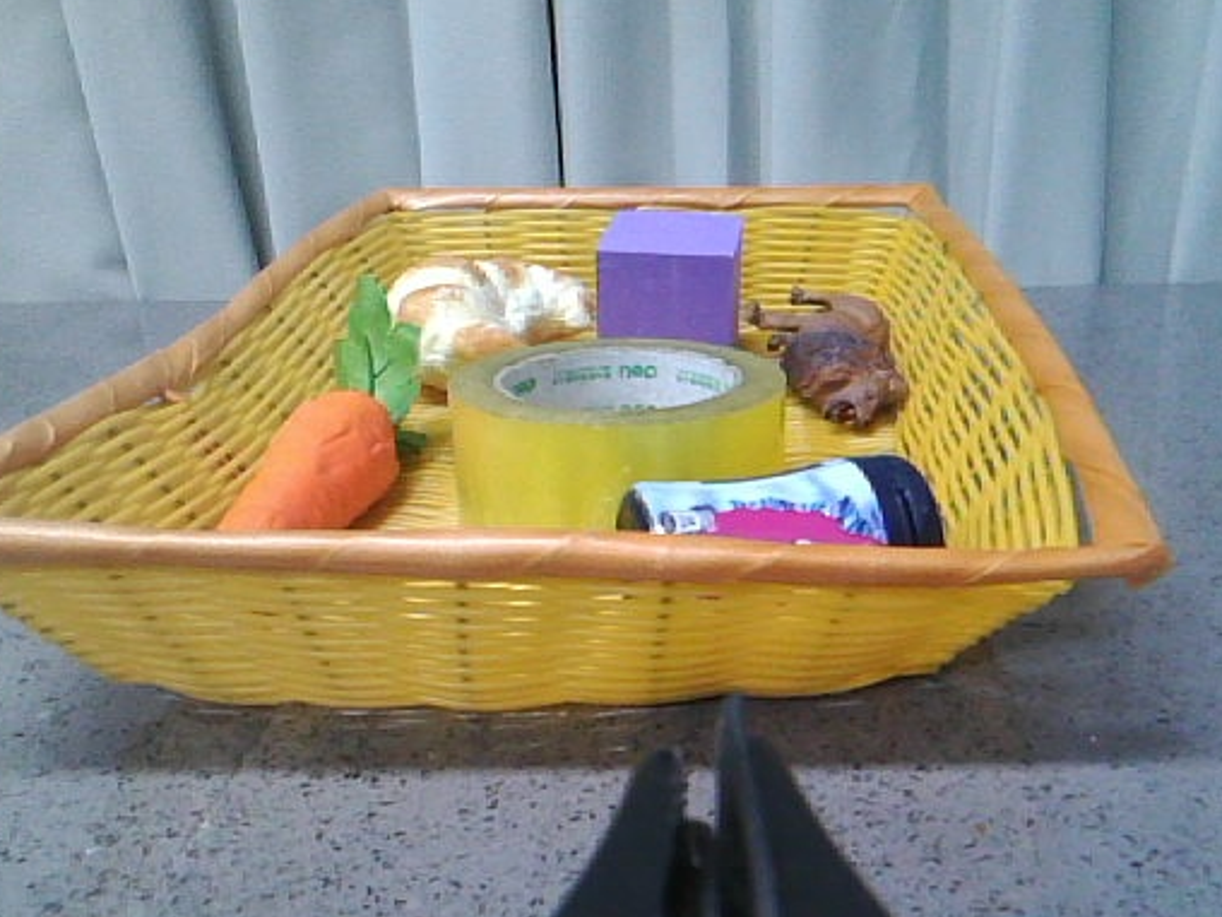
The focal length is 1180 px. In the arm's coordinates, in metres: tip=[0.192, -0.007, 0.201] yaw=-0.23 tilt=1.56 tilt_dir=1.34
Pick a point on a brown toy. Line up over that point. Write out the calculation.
Brown toy: at (840, 359)
Where the gripper would land: below the image
Error right in the image ≈ 0.053 m
Error up in the image ≈ 0.367 m
Image right, in the arm's axes = (cos(yaw), sin(yaw)) = (cos(-0.23), sin(-0.23)) = (0.974, -0.228)
Image up, in the arm's axes = (-sin(yaw), cos(yaw)) = (0.228, 0.974)
Move = error right × image right + error up × image up = 0.053 × (0.974, -0.228) + 0.367 × (0.228, 0.974) = (0.135, 0.345) m
Goal = tip + move = (0.192, -0.007) + (0.135, 0.345) = (0.327, 0.338) m
Length of the move = √(0.135² + 0.345²) = 0.370 m
Lined up already (within 0.02 m)? 0.370 ≥ 0.02, so no
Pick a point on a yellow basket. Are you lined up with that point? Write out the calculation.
Yellow basket: at (528, 595)
Where the gripper would land: below the image
Error right in the image ≈ -0.042 m
Error up in the image ≈ 0.138 m
Image right, in the arm's axes = (cos(yaw), sin(yaw)) = (cos(-0.23), sin(-0.23)) = (0.974, -0.228)
Image up, in the arm's axes = (-sin(yaw), cos(yaw)) = (0.228, 0.974)
Move = error right × image right + error up × image up = -0.042 × (0.974, -0.228) + 0.138 × (0.228, 0.974) = (-0.009, 0.144) m
Goal = tip + move = (0.192, -0.007) + (-0.009, 0.144) = (0.183, 0.137) m
Length of the move = √((-0.009)² + 0.144²) = 0.144 m
Lined up (within 0.02 m)? 0.144 ≥ 0.02, so no
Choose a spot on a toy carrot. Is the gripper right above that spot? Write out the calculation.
Toy carrot: at (323, 456)
Where the gripper would land: below the image
Error right in the image ≈ -0.125 m
Error up in the image ≈ 0.266 m
Image right, in the arm's axes = (cos(yaw), sin(yaw)) = (cos(-0.23), sin(-0.23)) = (0.974, -0.228)
Image up, in the arm's axes = (-sin(yaw), cos(yaw)) = (0.228, 0.974)
Move = error right × image right + error up × image up = -0.125 × (0.974, -0.228) + 0.266 × (0.228, 0.974) = (-0.061, 0.288) m
Goal = tip + move = (0.192, -0.007) + (-0.061, 0.288) = (0.131, 0.281) m
Length of the move = √((-0.061)² + 0.288²) = 0.294 m
Lined up (within 0.02 m)? 0.294 ≥ 0.02, so no
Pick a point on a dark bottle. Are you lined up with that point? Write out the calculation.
Dark bottle: at (790, 509)
Where the gripper would land: below the image
Error right in the image ≈ 0.019 m
Error up in the image ≈ 0.182 m
Image right, in the arm's axes = (cos(yaw), sin(yaw)) = (cos(-0.23), sin(-0.23)) = (0.974, -0.228)
Image up, in the arm's axes = (-sin(yaw), cos(yaw)) = (0.228, 0.974)
Move = error right × image right + error up × image up = 0.019 × (0.974, -0.228) + 0.182 × (0.228, 0.974) = (0.060, 0.173) m
Goal = tip + move = (0.192, -0.007) + (0.060, 0.173) = (0.252, 0.166) m
Length of the move = √(0.060² + 0.173²) = 0.183 m
Lined up (within 0.02 m)? 0.183 ≥ 0.02, so no
